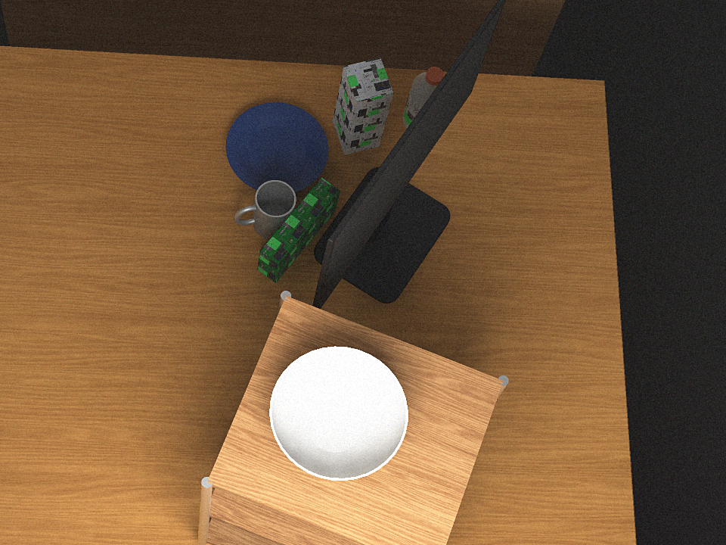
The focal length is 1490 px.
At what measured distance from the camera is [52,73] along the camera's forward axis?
8.769 ft

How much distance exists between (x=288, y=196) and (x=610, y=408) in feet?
2.166

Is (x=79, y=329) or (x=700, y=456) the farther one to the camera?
(x=700, y=456)

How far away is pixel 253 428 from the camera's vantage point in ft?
6.792

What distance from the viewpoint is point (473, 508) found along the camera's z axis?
2.463 m

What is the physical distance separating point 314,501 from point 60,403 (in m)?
0.599

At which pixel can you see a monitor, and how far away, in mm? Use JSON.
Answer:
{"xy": [413, 209], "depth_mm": 2643}

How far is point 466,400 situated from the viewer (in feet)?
6.961

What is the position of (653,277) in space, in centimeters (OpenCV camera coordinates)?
(65.0, 1.1, 335.0)

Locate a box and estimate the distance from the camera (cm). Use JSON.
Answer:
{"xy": [362, 105], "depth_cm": 251.5}

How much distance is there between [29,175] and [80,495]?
0.574m

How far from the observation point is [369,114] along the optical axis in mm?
2556

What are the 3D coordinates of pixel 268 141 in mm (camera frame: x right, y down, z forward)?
(-168, -233, 2667)

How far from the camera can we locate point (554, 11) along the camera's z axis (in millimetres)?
3228

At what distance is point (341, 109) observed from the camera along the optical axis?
2.611m

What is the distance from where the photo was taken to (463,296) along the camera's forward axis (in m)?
2.603

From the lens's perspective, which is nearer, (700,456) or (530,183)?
(530,183)

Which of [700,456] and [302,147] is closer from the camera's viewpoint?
[302,147]

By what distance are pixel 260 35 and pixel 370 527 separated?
5.147 feet
